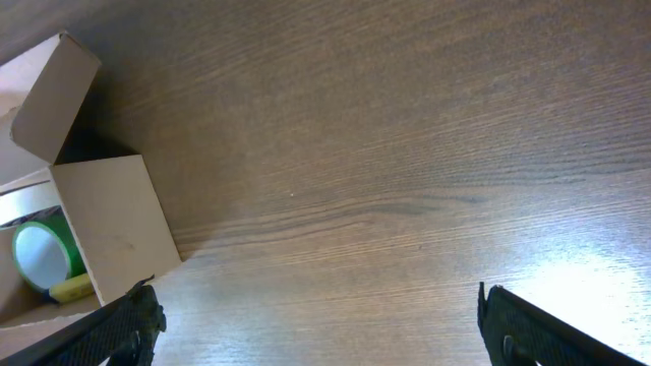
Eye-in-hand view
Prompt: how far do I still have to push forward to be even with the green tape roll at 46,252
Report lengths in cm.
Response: approximately 22.8 cm

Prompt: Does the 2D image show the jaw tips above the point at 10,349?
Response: yes

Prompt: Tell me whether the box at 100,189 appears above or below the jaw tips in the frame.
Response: above

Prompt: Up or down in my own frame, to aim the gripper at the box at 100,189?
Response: down

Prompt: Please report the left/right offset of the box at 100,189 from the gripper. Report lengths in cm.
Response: left 21.3 cm

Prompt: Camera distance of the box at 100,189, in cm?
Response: approximately 31.2 cm

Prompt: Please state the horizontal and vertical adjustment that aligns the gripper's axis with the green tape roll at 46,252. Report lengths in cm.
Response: left 31.4 cm / down 15.5 cm

